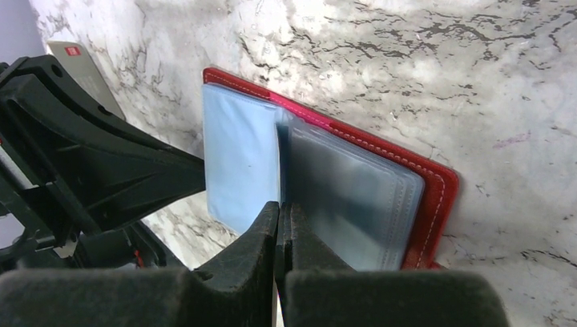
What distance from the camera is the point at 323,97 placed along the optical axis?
155mm

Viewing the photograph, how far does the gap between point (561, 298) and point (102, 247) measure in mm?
478

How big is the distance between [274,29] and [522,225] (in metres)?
0.130

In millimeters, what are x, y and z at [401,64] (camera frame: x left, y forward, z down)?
(-40, 122, -35)

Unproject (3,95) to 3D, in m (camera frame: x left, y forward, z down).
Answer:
(0.131, 0.162, -0.031)

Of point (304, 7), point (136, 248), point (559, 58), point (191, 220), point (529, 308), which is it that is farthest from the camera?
point (136, 248)

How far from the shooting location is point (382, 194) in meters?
0.137

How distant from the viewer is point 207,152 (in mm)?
221

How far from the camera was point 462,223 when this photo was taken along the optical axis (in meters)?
0.124

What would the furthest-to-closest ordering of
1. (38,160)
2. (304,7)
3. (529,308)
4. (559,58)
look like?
(38,160)
(304,7)
(529,308)
(559,58)

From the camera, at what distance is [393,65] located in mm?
125

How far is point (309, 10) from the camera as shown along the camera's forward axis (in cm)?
14.6

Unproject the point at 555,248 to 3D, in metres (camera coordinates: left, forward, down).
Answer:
(-0.083, 0.103, 0.026)

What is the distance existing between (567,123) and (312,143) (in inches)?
3.70

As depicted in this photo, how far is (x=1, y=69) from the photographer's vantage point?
0.192m

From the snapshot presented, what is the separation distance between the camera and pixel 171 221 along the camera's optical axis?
0.364 metres

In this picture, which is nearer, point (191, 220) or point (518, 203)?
point (518, 203)

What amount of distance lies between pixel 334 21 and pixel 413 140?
2.24 inches

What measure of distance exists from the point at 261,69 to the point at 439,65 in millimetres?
94

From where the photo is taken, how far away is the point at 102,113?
8.52 inches

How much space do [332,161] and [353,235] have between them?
3.5 centimetres

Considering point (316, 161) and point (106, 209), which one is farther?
point (106, 209)
